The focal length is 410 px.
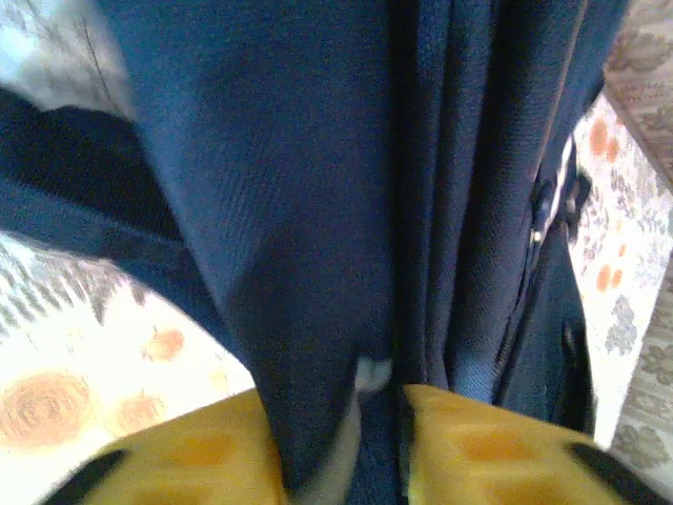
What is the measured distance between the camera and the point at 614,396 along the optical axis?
609 millimetres

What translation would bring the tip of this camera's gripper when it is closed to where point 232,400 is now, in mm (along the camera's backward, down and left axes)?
(13, -5, 23)

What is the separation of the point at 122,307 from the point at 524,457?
192 millimetres

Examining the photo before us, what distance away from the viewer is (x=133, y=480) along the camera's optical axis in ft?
0.184

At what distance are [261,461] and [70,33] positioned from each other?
0.633 ft

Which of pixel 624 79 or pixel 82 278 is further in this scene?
pixel 624 79

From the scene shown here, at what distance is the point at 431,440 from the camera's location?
0.066 m

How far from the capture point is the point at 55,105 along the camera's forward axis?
0.171 m

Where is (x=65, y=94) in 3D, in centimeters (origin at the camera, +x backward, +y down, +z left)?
(-17.2, -6.7, 11.7)

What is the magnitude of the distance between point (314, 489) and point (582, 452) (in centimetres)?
4.4

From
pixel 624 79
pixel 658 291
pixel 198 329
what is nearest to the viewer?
pixel 198 329

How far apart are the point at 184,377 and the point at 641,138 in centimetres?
60.2

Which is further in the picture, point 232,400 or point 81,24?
point 81,24

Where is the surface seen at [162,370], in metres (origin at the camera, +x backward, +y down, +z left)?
(-0.215, 0.062, 0.094)

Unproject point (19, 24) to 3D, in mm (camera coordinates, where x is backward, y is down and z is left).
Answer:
(-161, -90, 127)

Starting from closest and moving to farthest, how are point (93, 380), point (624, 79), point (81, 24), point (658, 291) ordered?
point (81, 24) → point (93, 380) → point (624, 79) → point (658, 291)

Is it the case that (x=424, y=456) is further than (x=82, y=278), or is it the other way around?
(x=82, y=278)

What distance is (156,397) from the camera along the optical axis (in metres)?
0.215

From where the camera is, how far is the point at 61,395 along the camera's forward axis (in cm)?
19.0

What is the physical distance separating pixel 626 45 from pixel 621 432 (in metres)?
0.611

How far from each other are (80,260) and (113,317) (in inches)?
1.24

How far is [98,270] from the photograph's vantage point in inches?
7.47

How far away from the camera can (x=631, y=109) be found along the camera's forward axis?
0.501 meters

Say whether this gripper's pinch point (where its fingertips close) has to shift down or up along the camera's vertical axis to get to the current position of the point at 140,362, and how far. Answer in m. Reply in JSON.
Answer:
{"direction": "down", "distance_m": 0.021}

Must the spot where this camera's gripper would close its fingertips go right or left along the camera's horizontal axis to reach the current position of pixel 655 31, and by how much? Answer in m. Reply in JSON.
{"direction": "right", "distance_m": 0.294}

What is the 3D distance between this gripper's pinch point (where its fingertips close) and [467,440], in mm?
32

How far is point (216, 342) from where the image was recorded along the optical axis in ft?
0.751
